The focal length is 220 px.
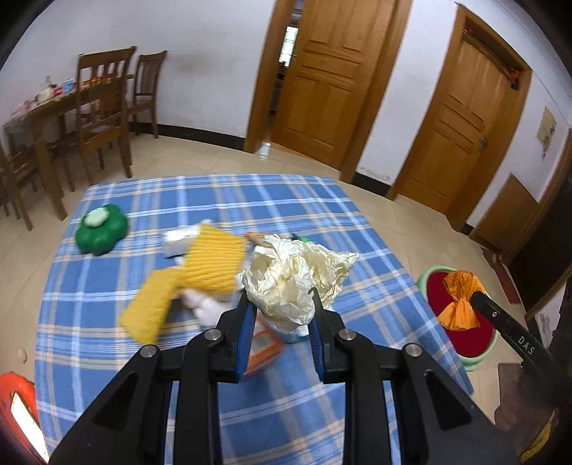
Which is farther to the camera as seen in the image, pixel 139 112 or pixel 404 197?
pixel 404 197

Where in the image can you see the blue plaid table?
(107, 363)

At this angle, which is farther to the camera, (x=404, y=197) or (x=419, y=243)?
(x=404, y=197)

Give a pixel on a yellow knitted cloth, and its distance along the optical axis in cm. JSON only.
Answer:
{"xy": [200, 272], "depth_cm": 18.7}

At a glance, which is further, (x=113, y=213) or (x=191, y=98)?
(x=191, y=98)

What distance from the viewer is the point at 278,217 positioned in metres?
0.36

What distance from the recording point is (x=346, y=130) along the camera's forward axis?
1705 mm

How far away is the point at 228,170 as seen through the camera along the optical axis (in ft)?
5.06

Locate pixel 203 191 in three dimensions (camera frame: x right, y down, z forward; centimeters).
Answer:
(-14.4, -8.2, 37.4)

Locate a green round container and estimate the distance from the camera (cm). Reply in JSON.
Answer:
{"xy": [102, 229], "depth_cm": 22.7}

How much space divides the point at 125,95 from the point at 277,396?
158.0 centimetres

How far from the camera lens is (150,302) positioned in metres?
0.16

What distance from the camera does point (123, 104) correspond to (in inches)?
35.35

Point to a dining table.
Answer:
(55, 108)

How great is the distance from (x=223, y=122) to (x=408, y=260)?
5.940 ft

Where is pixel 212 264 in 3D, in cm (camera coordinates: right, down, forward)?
(-6.7, 2.6, 19.9)

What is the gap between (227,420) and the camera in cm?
14.2

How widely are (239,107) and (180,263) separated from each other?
174.5 centimetres

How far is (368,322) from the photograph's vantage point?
0.25 metres

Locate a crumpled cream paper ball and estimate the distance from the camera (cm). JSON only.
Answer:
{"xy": [297, 275], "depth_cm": 10.0}

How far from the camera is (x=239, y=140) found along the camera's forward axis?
1.77m

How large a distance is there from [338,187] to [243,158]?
1.43 m
